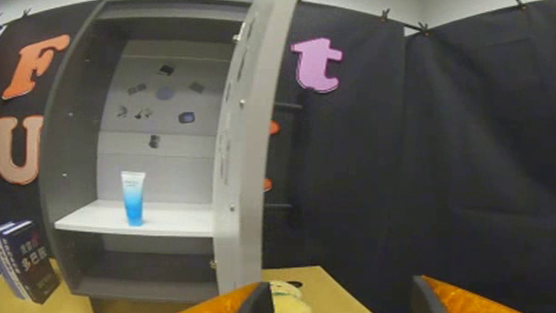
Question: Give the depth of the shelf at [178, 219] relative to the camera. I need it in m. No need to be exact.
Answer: 0.68 meters

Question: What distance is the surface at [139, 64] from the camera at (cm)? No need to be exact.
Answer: 81 centimeters

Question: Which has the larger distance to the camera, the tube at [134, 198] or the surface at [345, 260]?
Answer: The surface at [345, 260]

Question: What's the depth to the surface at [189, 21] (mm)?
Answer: 666 millimeters

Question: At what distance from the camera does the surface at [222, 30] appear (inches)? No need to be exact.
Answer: 29 inches

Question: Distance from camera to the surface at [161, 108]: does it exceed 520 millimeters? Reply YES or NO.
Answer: YES

